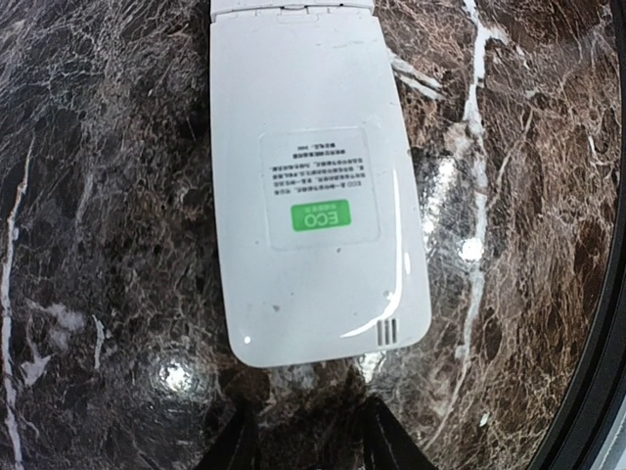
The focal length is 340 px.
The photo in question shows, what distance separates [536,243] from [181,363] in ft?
0.44

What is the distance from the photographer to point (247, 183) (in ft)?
0.27

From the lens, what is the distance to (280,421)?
9.6 cm

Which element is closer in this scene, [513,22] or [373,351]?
[373,351]

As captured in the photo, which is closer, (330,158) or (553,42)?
(330,158)

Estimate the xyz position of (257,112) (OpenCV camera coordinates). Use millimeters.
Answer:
(-13, -33, 85)

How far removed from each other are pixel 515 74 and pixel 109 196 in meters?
0.17

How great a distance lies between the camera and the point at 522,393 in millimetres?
103

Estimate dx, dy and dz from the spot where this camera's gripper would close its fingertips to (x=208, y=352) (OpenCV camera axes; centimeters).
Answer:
(-3.2, -1.8, 0.3)

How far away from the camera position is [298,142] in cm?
8.5

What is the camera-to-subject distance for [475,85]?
11.1 cm

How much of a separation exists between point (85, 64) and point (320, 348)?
5.17 inches

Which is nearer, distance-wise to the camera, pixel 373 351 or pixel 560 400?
pixel 373 351

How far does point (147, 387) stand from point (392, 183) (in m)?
0.10

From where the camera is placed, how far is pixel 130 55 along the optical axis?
0.331ft

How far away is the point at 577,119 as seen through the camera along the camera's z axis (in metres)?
0.12

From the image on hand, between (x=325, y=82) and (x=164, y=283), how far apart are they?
0.08 m

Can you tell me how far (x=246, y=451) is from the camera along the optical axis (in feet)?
0.24

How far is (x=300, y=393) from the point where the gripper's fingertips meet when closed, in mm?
8

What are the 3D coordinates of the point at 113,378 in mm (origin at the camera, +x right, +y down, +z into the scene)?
(-63, 47, 92)

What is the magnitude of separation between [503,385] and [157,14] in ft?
0.64

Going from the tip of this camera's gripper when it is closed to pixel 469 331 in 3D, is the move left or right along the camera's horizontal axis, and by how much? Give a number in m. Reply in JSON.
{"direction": "right", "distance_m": 0.054}

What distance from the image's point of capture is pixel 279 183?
0.274 ft

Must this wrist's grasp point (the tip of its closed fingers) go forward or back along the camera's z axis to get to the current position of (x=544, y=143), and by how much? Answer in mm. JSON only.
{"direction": "forward", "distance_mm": 19}

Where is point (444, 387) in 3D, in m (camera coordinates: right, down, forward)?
(0.048, 0.052, 0.101)
